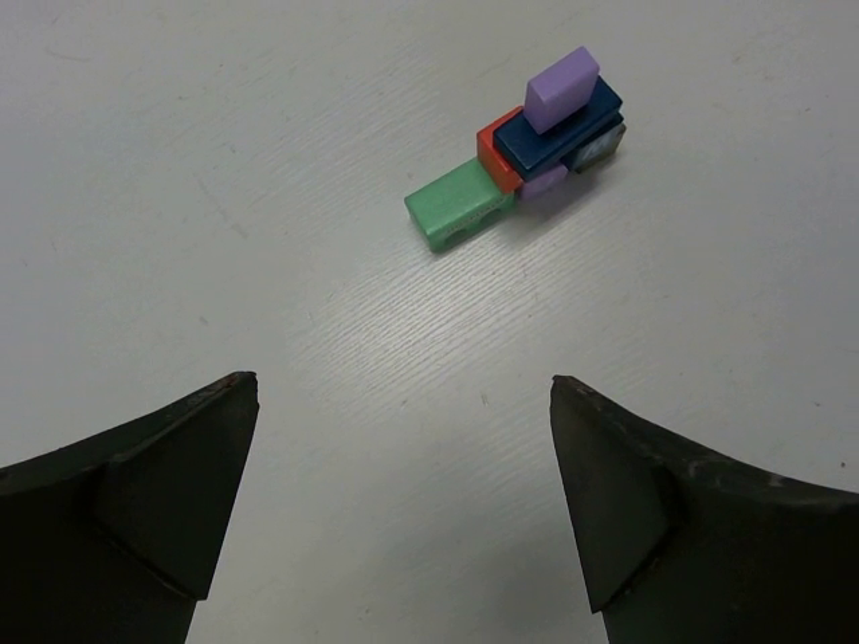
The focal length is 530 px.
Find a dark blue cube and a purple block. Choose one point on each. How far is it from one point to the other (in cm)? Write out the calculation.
Dark blue cube: pixel (532, 153), depth: about 26.1 cm
Purple block: pixel (559, 93), depth: about 23.5 cm
Offset in the image plane: about 2.0 cm
Depth offset = 26.1 - 23.5 = 2.6 cm
Straight-line distance = sqrt(offset in the image plane^2 + depth offset^2) = sqrt(2.0^2 + 2.6^2) = 3.3 cm
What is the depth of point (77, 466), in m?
0.081
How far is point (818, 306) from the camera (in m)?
0.303
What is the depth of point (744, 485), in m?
0.072
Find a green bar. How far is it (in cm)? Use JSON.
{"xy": [463, 201], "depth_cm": 31.0}
